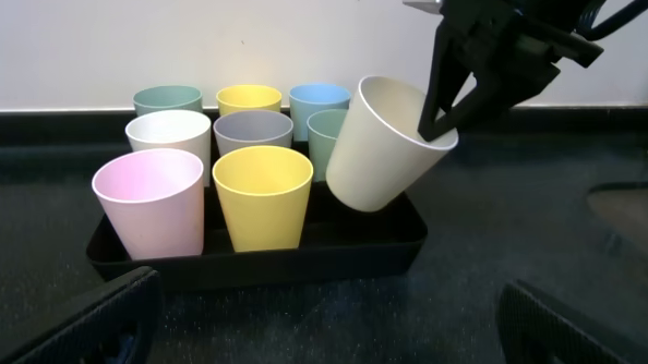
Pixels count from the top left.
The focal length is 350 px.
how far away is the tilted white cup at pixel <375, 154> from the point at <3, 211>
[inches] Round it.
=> 15
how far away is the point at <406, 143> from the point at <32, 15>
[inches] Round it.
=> 18
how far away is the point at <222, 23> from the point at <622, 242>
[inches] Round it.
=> 19
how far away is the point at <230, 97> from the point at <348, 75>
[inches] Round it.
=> 6
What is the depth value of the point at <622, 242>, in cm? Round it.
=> 36
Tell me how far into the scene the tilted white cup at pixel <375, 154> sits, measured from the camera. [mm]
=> 213
